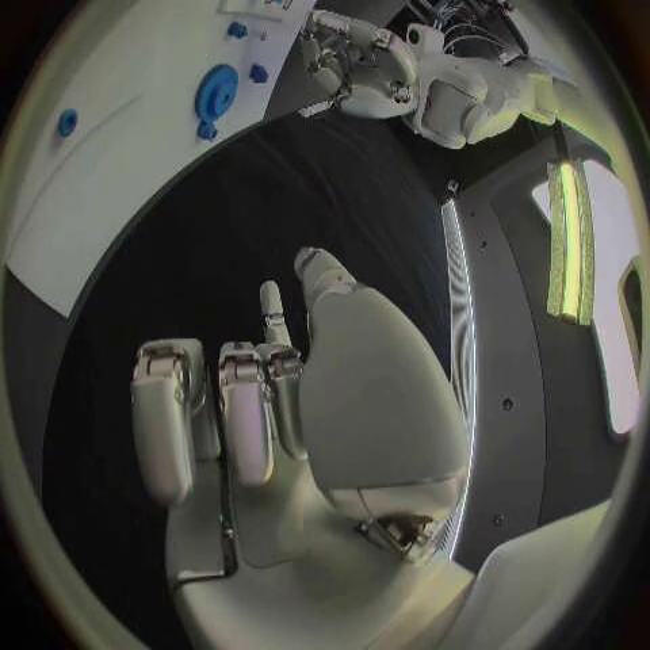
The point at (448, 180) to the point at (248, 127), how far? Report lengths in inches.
Approx. 118.9 inches

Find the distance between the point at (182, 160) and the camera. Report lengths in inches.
Approx. 6.5 inches

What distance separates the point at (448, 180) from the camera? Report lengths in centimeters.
Approx. 199.1 centimeters

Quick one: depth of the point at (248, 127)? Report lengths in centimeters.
Approx. 24.9 centimeters

